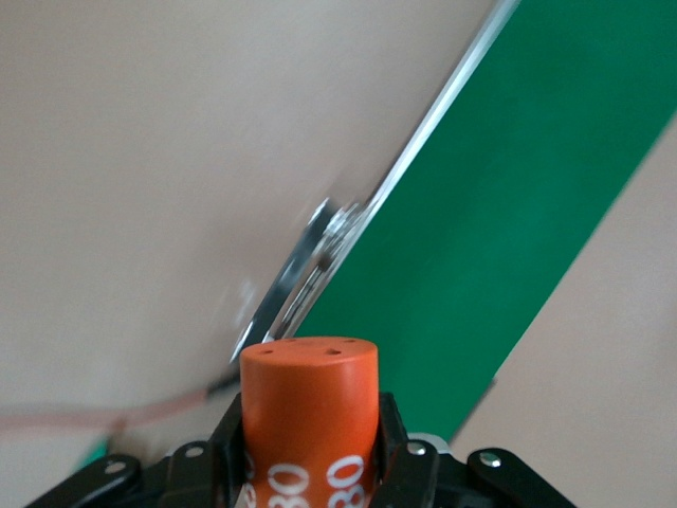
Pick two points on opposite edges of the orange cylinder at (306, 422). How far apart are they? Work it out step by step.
True size ≈ 4.1 cm
Opposite edges: (242, 422), (379, 422)
Size in the image = 379 - 242 = 137 px
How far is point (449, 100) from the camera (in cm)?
26.0
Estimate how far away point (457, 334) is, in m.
0.293
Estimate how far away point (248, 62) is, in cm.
29.9
